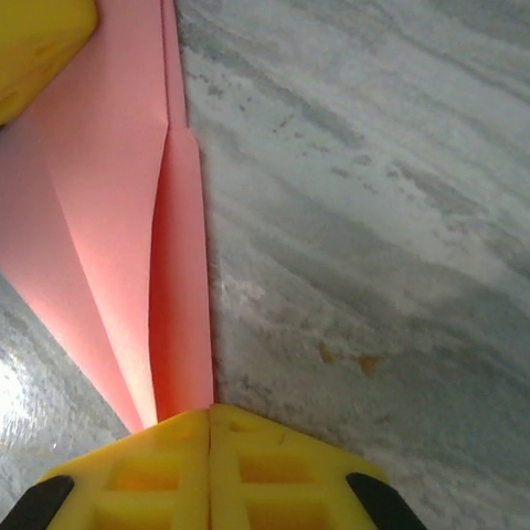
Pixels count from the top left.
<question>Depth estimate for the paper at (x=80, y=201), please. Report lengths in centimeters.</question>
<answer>Along the camera's viewing axis, the paper is 10.4 cm out.</answer>
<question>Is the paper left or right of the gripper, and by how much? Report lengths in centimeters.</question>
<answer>I need to move sideways to line up with the paper, and the move is 3.1 cm to the left.</answer>
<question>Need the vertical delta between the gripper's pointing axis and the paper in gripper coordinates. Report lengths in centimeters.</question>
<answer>In the end effector frame, the vertical misalignment between the approach axis and the paper is 4.1 cm up.</answer>
